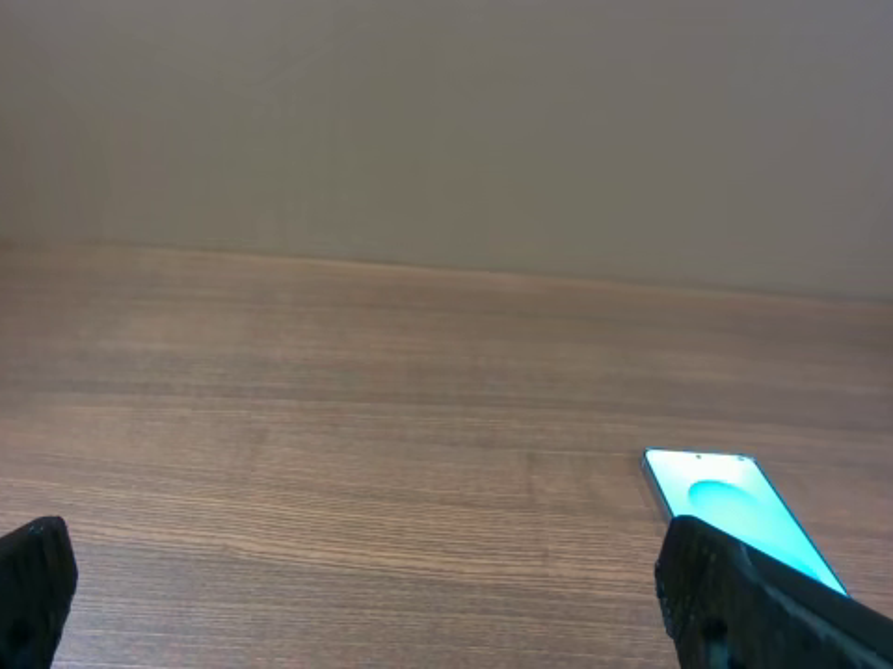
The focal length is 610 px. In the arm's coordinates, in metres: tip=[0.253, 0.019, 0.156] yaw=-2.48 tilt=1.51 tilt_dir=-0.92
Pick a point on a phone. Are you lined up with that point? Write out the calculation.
Phone: at (711, 485)
Going straight down, the gripper lands: below the picture
Offset right in the picture ≈ 0.212 m
Offset up in the picture ≈ 0.197 m
Picture right, in the arm's axes = (cos(yaw), sin(yaw)) = (cos(-2.48), sin(-2.48)) = (-0.789, -0.614)
Picture up, in the arm's axes = (-sin(yaw), cos(yaw)) = (0.614, -0.789)
Move = offset right × picture right + offset up × picture up = 0.212 × (-0.789, -0.614) + 0.197 × (0.614, -0.789) = (-0.046, -0.286) m
Target = tip + move = (0.253, 0.019) + (-0.046, -0.286) = (0.207, -0.267) m
Distance to move = √((-0.046)² + (-0.286)²) = 0.290 m
Lined up (within 0.02 m)? 0.290 ≥ 0.02, so no
